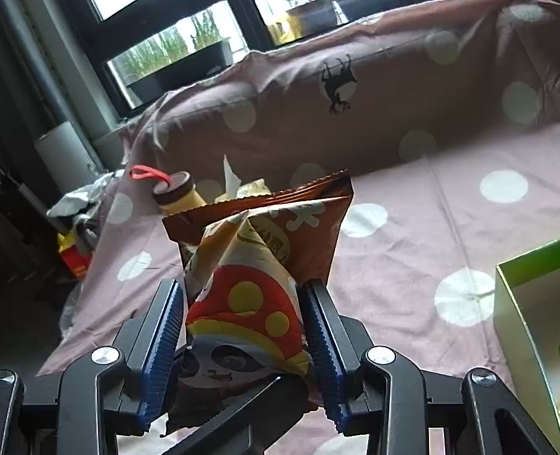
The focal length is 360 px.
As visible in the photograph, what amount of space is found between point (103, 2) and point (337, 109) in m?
1.159

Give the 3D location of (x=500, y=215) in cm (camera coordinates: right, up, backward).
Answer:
(26.2, 0.8, -36.6)

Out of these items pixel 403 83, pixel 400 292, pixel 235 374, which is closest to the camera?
pixel 235 374

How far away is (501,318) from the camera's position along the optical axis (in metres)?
0.245

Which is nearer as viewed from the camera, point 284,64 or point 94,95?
point 284,64

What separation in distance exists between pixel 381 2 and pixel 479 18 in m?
0.721

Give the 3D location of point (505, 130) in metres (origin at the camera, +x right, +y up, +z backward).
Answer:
(0.359, 0.141, -0.467)

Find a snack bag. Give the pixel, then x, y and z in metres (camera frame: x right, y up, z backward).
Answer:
[243,298], at (-0.010, -0.020, -0.098)

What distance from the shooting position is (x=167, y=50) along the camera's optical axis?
48.78 inches

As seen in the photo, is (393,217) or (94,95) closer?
(393,217)

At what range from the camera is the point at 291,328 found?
0.320 ft

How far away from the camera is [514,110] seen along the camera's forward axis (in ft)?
1.515

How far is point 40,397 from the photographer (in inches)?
2.40

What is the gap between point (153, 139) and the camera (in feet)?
2.314

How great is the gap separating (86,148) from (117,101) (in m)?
0.288

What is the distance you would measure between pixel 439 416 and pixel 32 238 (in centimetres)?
148.2

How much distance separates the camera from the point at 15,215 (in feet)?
3.578

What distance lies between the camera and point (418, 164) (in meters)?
0.517
